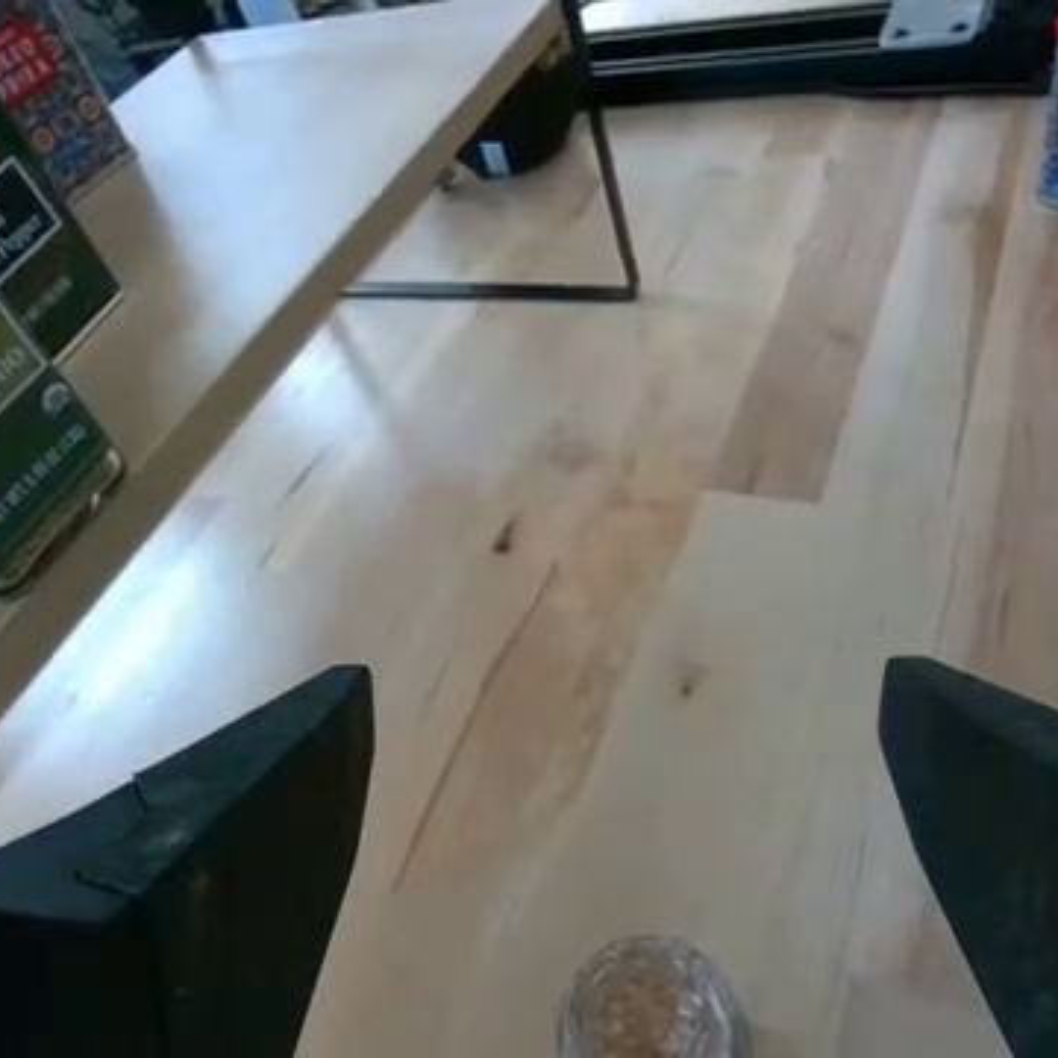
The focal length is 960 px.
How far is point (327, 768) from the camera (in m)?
0.089
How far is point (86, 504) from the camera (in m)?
0.208
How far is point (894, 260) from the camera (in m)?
0.439
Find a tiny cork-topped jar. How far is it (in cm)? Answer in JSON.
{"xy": [642, 1003], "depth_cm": 19.9}
